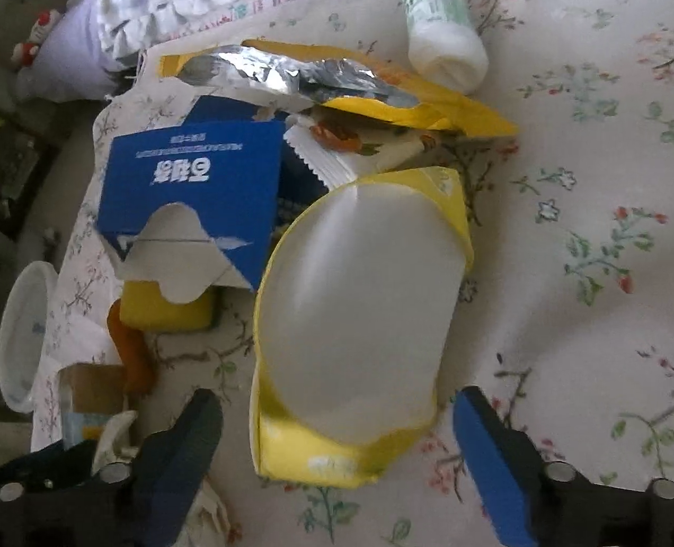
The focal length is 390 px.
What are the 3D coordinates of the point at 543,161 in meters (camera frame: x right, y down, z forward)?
(0.092, -0.051, 0.155)

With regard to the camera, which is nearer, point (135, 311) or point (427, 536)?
point (427, 536)

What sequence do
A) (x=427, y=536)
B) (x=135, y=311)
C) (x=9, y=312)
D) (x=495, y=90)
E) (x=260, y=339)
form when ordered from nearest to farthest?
(x=260, y=339) < (x=427, y=536) < (x=495, y=90) < (x=135, y=311) < (x=9, y=312)

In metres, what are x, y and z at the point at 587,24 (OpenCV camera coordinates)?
(0.146, -0.148, 0.162)

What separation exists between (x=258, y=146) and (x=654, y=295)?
0.560 ft

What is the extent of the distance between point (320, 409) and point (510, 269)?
9.6 cm

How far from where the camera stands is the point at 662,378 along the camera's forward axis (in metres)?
0.11

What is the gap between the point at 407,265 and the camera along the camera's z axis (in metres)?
0.12

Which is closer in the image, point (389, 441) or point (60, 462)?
point (389, 441)

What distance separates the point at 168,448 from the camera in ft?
0.22

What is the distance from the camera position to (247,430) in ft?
0.59

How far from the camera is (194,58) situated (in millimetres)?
153

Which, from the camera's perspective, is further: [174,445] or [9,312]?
[9,312]

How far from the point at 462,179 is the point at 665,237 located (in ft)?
0.32

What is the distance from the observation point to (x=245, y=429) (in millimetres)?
179

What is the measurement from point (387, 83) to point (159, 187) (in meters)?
0.10

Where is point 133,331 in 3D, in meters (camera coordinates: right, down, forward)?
(-0.128, 0.035, 0.224)

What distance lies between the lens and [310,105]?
0.16m

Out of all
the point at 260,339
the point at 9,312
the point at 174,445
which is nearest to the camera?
the point at 174,445

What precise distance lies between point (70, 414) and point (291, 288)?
0.17 metres

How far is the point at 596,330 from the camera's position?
126mm

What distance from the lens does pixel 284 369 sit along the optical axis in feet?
0.33

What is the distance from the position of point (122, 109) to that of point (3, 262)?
3.148 ft
